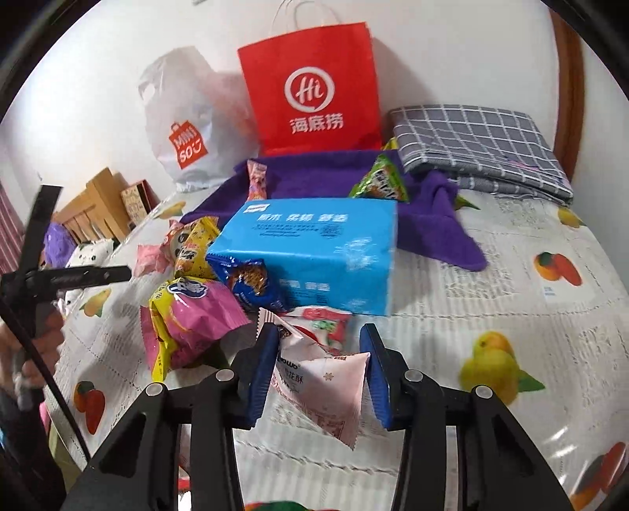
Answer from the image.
Estimate depth: the red paper bag at (311, 82). (in millimeters) The red paper bag at (311, 82) sits about 314 mm away.
Does the blue tissue pack have a width larger than 200 mm? True or false? False
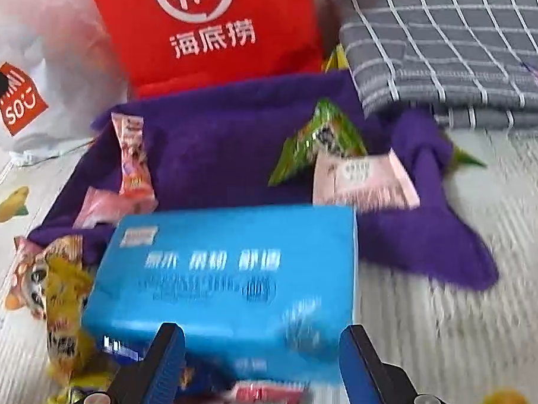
Estimate depth: the blue tissue pack. (in millimeters) The blue tissue pack sits about 177 mm away.
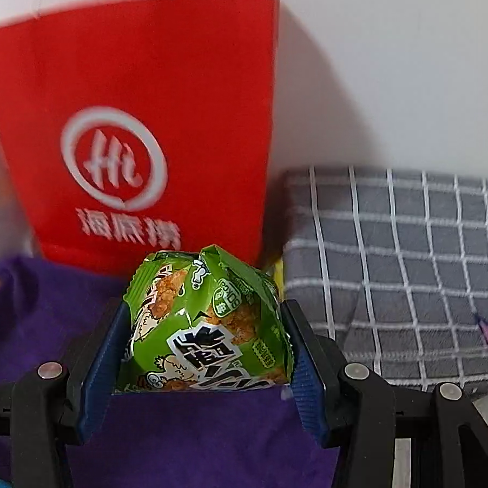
Estimate depth: the red bag. (in millimeters) The red bag sits about 209 mm away.
